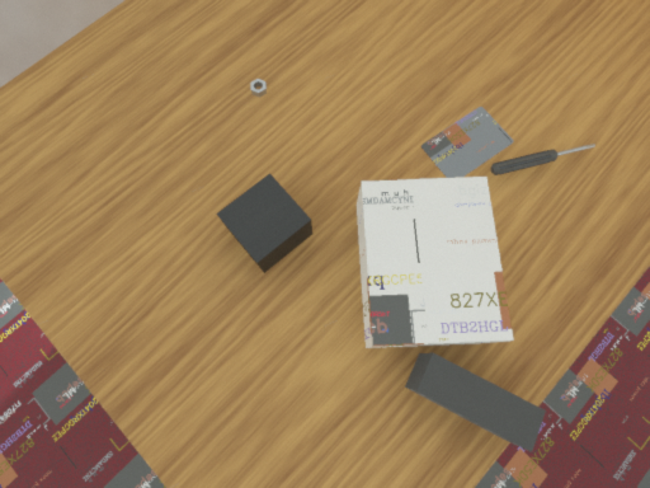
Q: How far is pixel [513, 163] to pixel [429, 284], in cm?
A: 17.6 centimeters
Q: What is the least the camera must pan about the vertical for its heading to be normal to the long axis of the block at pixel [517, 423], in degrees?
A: 27°
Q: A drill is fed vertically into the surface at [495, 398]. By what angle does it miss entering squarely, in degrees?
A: 0°
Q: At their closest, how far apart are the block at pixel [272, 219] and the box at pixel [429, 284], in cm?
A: 4.5 centimeters
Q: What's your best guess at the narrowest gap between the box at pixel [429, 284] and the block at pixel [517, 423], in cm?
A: 0.7 centimeters
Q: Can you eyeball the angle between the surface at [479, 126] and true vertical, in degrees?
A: 90°
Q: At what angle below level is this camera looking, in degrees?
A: 74°
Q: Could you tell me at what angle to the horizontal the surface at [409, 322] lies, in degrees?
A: 0°
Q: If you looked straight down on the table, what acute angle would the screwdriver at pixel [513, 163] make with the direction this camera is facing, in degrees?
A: 75°
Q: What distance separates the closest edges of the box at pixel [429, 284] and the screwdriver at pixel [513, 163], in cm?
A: 4.2 centimeters
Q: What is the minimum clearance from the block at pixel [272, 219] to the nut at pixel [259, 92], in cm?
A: 11.4 centimeters
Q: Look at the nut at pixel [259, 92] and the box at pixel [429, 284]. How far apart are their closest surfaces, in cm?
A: 16.4 centimeters
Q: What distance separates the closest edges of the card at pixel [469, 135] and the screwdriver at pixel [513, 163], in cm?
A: 0.9 centimeters
